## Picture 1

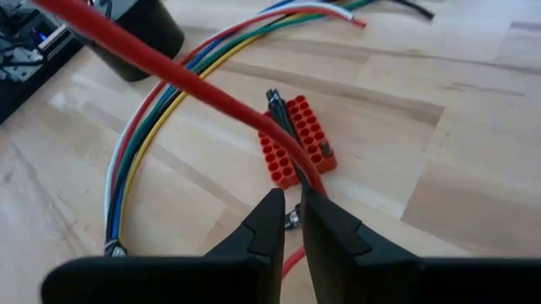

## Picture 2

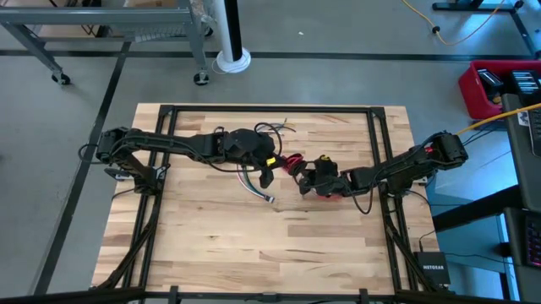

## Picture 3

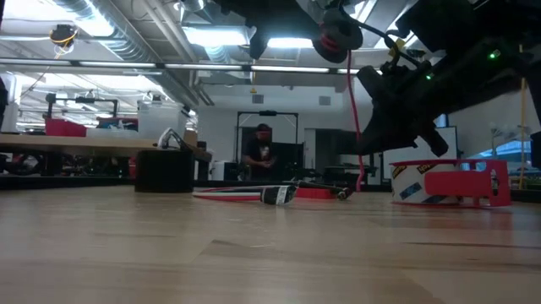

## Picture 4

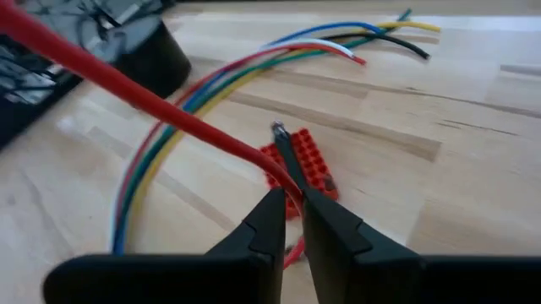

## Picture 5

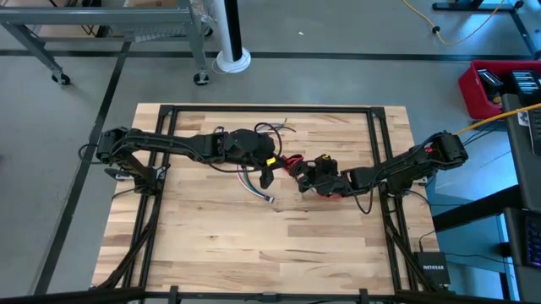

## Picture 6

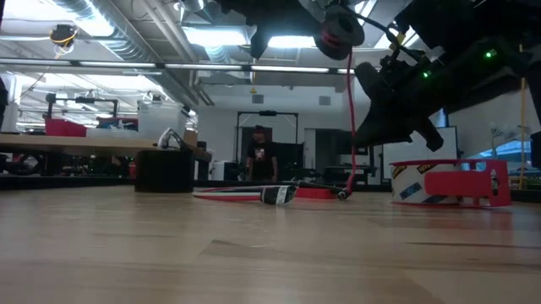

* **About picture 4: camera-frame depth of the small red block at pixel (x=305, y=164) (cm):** 20.7
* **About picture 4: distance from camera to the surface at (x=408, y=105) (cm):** 22.5
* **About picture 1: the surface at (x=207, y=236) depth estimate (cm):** 19.9
